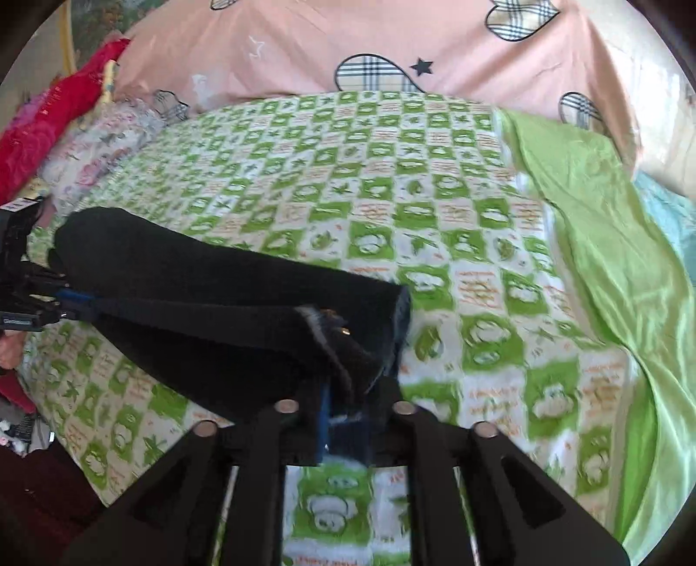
how far away is point (x=299, y=66) from the camera in this shot
(in inches) Roughly is fine. Don't use digits.
Sixteen inches
Which is further off, point (x=325, y=294) or point (x=257, y=464)?
Point (x=325, y=294)
Give the 3D distance separating point (x=299, y=66) and point (x=297, y=140). (in inches) Roughly is fine. Don't use digits.
Nine inches
In terms of distance to the camera, which is greater: point (x=469, y=453) or point (x=297, y=140)?
Point (x=297, y=140)
Point (x=490, y=101) or point (x=316, y=274), which one's closer?
Point (x=316, y=274)
Estimate the true distance between point (x=316, y=274) and point (x=469, y=453). (in inches) Roughly is fine. Don't use digits.
Five inches
